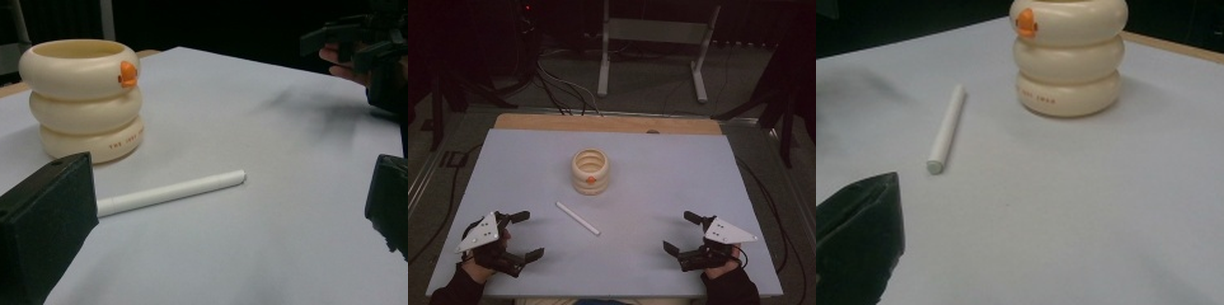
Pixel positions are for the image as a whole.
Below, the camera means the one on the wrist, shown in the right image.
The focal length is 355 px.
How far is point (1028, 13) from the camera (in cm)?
28.1
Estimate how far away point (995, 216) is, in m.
0.227
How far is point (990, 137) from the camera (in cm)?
30.9
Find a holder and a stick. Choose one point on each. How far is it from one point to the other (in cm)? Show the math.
Holder: pixel (1068, 47), depth ≈ 29.1 cm
Stick: pixel (946, 127), depth ≈ 31.1 cm
Gap across the image ≈ 12.3 cm
Depth gap = 31.1 - 29.1 = 2.0 cm
Straight-line distance = √(gap across the image² + depth gap²) = √(12.3² + 2.0²) = 12.5 cm
